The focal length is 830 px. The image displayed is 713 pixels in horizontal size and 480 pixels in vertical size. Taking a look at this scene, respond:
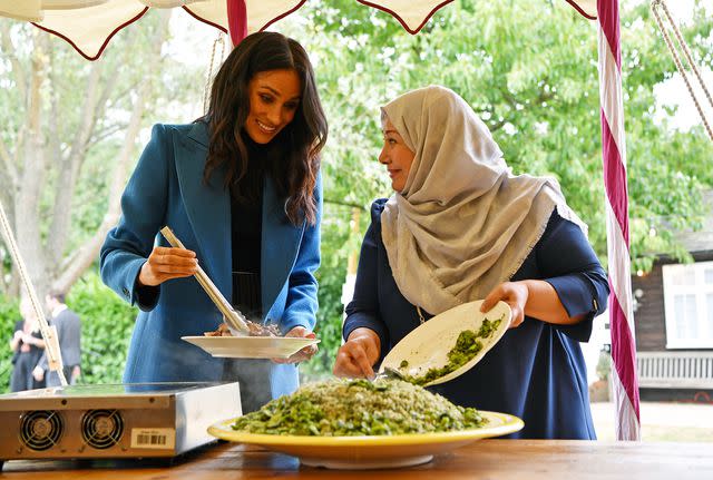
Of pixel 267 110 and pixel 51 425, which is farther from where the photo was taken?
pixel 267 110

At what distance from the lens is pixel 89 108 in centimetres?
1038

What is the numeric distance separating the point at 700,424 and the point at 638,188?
9.11ft

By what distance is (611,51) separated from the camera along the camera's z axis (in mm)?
2438

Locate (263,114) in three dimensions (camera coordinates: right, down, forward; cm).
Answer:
(-24, -32, 212)

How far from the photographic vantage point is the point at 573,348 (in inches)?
76.8

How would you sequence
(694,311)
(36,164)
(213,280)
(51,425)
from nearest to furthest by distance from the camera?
(51,425), (213,280), (36,164), (694,311)

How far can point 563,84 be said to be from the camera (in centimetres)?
793

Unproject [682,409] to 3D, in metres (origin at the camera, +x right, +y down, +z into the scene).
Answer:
(4.32, 2.25, 11.01)

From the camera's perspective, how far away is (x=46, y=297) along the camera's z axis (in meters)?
10.2

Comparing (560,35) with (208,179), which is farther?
(560,35)

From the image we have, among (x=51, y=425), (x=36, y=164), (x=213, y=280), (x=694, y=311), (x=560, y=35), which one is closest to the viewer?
(x=51, y=425)

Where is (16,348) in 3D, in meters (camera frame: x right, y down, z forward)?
(-3.44, 1.09, 8.39)

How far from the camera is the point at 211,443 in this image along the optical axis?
58.6 inches

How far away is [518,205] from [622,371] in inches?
28.6

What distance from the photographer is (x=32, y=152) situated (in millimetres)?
10320

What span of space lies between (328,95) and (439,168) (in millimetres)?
6193

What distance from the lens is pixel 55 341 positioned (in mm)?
3266

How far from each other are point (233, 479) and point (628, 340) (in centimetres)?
150

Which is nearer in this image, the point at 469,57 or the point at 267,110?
the point at 267,110

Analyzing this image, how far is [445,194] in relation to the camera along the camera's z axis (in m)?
1.97

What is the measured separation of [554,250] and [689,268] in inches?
447

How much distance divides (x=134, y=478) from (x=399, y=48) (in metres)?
7.32
